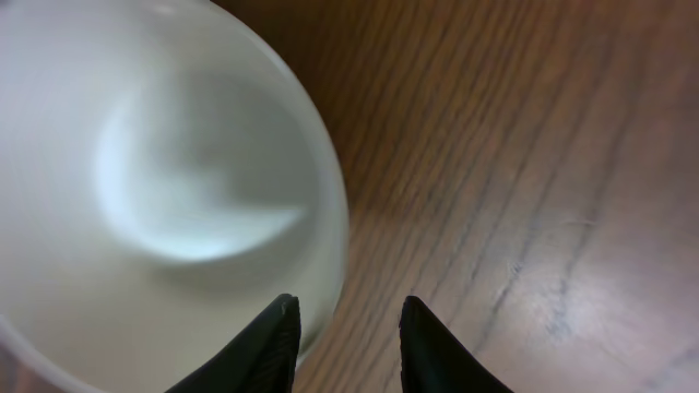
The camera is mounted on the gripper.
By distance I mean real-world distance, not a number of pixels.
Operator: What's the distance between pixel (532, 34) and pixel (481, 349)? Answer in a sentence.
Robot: Taking depth into account, pixel (532, 34) and pixel (481, 349) are 109 millimeters apart.
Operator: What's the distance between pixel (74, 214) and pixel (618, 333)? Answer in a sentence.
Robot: Taking depth into account, pixel (74, 214) and pixel (618, 333) are 202 millimeters apart.
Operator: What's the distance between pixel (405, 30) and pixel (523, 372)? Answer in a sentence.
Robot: Taking depth into account, pixel (405, 30) and pixel (523, 372) are 129 millimeters apart.
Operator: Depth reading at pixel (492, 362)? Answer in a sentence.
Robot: The camera is separated from pixel (492, 362) by 132 millimeters.
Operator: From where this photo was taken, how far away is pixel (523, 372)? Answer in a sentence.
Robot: The depth of pixel (523, 372) is 131 millimeters.
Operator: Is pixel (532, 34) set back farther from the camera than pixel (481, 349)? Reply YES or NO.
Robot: NO
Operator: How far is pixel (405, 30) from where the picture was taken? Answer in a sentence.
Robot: Pixel (405, 30) has a depth from the camera of 111 millimeters.
